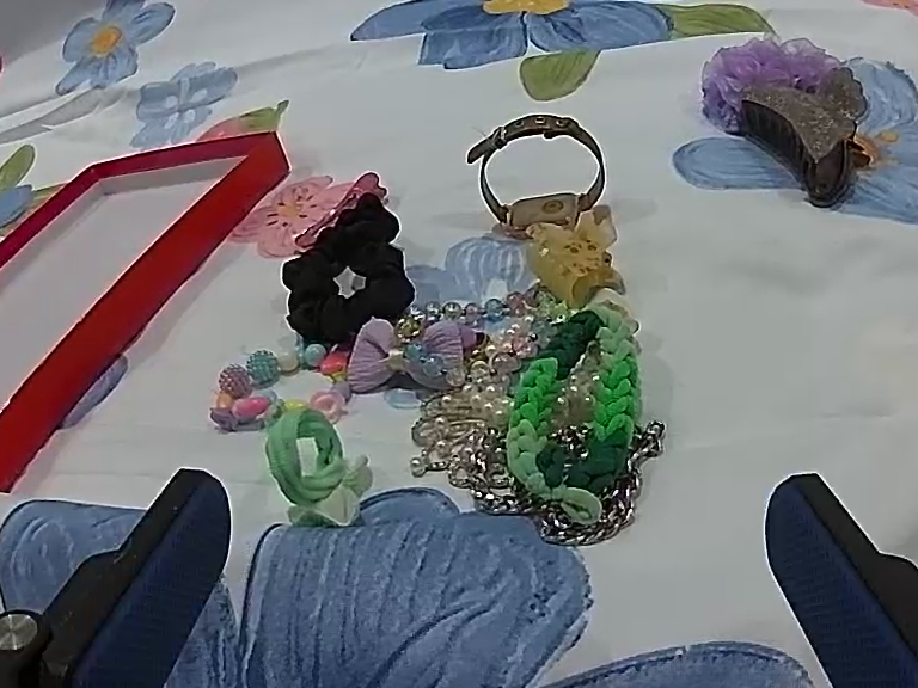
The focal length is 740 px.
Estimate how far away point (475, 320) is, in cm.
30.6
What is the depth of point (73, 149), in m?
0.598
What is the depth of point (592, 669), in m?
0.157
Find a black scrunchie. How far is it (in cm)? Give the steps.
Pixel: (360, 239)
Edges: (287, 304), (397, 249)
Size in pixels = √((397 − 287)² + (304 − 249)²) = 123 px
True size ≈ 5.5 cm
Depth = focal length × true size ÷ size in pixels = 740 × 5.5 ÷ 123 = 33.1 cm
